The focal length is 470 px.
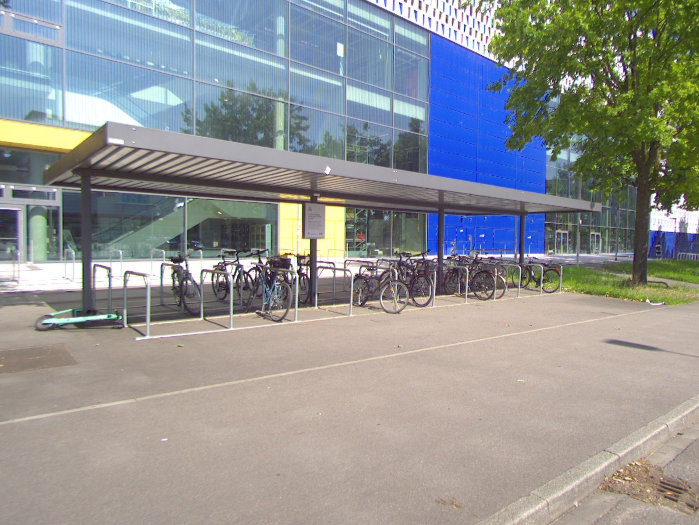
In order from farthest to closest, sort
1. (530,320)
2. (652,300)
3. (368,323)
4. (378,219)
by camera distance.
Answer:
(378,219)
(652,300)
(530,320)
(368,323)

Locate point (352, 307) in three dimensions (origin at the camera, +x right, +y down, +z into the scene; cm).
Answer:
(7, 80, 885)

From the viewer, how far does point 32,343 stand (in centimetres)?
618

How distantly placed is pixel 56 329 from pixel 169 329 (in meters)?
1.57

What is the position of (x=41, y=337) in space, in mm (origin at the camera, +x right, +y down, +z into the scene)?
(-4127, 969, 6513)

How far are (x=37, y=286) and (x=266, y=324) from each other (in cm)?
804

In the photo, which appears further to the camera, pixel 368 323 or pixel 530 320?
pixel 530 320

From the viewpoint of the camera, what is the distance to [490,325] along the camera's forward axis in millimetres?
8208

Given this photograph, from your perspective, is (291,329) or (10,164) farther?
(10,164)

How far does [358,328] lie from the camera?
25.1 ft

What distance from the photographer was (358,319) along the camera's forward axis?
8396 mm

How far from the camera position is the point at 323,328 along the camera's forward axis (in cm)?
747

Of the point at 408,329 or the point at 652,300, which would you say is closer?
the point at 408,329

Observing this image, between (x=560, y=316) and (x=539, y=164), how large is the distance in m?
36.4

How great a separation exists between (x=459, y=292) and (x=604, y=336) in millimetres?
5268

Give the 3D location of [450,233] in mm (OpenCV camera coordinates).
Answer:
(7421, -2042, 34264)

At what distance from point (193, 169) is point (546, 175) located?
136ft

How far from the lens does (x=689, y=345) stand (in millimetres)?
7064

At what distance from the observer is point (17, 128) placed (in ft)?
58.7

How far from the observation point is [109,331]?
6916 millimetres

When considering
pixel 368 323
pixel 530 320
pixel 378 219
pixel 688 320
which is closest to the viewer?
pixel 368 323

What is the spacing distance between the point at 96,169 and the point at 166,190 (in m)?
3.20

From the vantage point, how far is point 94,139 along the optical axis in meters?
5.90
